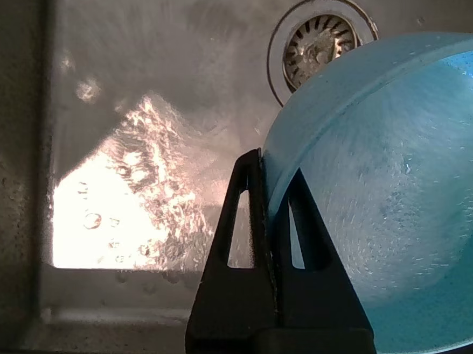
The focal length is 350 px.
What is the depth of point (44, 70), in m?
0.26
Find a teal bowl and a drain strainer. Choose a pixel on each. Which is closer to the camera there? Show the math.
Teal bowl: at (422, 132), depth ≈ 14.1 cm
Drain strainer: at (326, 26), depth ≈ 31.7 cm
Depths: 14.1 < 31.7
Answer: teal bowl
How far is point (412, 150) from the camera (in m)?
0.14
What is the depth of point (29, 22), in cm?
22.7
